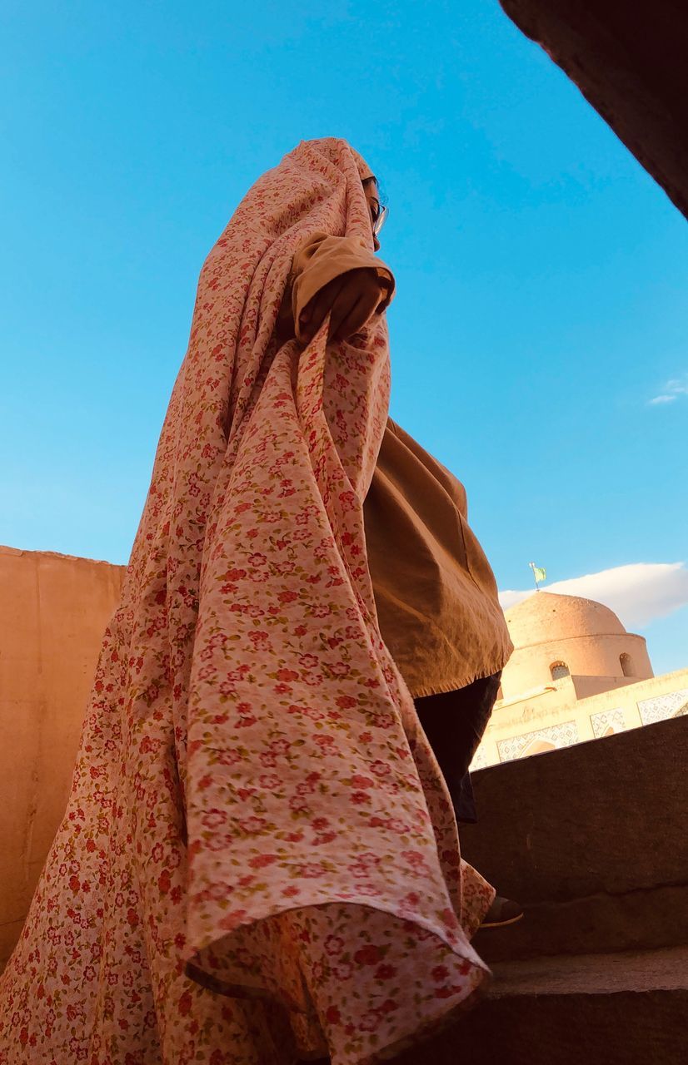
> Planning a pinch grasp: is the brown sleeve narrower than the 0.08 m finger gap? Reply YES or NO.
NO.
> how long is the thing, the woman at [413, 539]
A rough figure will do. Answer in a sentence.
It's about 1.5 m long.
